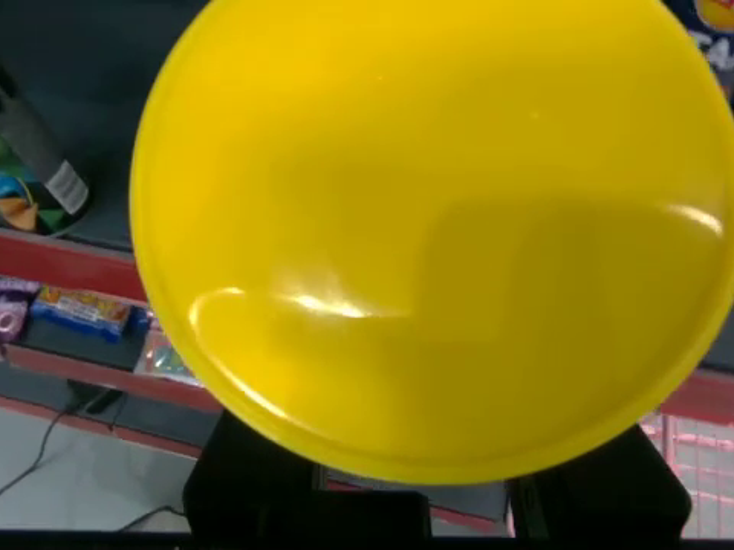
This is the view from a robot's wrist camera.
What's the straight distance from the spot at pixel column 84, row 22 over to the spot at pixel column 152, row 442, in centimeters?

94.0 cm

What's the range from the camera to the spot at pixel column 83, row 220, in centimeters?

37.9 cm

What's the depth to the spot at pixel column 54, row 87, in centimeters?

45.8 cm

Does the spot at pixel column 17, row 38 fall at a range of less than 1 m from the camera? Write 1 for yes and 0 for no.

1

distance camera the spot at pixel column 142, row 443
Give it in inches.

45.7 in

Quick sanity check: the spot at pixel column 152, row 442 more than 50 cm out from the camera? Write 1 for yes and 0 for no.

1

